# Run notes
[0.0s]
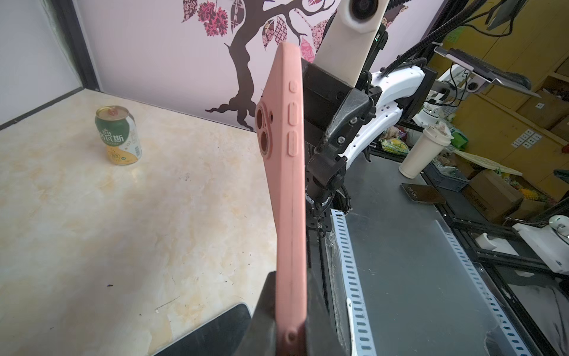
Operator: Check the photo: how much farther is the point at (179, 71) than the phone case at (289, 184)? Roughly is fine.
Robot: Roughly 60 cm.
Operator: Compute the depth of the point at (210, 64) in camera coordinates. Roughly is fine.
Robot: Roughly 67 cm.
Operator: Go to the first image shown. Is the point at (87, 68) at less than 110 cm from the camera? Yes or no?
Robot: Yes.
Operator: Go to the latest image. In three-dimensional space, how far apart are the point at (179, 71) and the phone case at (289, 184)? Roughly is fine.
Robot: Roughly 78 cm.
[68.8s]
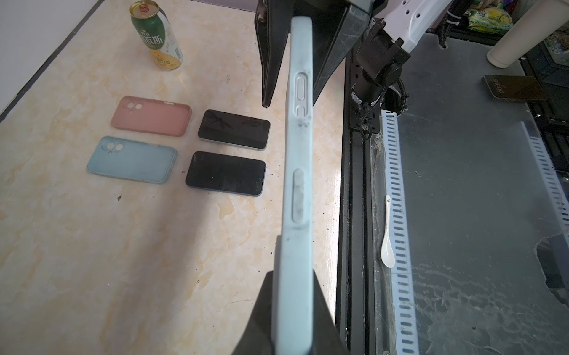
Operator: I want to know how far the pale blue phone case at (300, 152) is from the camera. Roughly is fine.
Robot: Roughly 8 cm.
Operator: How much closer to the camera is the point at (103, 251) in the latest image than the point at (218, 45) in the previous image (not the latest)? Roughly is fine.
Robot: 31 cm.
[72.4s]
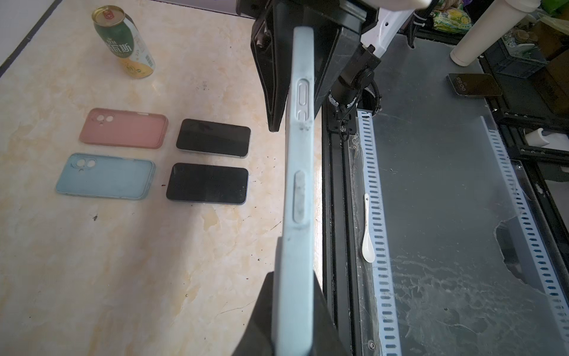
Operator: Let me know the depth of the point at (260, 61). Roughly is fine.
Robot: Roughly 17 cm.
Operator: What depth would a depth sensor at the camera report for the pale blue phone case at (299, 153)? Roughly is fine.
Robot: Roughly 8 cm.
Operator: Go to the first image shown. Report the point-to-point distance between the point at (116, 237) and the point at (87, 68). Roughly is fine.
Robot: Roughly 63 cm.
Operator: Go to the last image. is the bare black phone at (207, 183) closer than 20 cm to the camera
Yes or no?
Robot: No.
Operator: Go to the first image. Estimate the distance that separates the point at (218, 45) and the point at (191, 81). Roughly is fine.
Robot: Roughly 16 cm.
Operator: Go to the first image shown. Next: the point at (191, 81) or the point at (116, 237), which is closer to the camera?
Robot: The point at (116, 237).
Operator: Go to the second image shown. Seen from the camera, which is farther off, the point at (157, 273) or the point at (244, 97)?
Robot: The point at (244, 97).
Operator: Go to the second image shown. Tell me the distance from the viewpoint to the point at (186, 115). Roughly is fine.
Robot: Roughly 44 cm.
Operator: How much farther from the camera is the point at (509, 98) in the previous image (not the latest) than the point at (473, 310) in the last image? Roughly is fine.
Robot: 16 cm.
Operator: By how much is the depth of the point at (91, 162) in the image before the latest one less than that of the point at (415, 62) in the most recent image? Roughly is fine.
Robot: 24 cm.
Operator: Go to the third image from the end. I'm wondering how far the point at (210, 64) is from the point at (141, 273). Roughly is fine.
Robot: Roughly 60 cm.
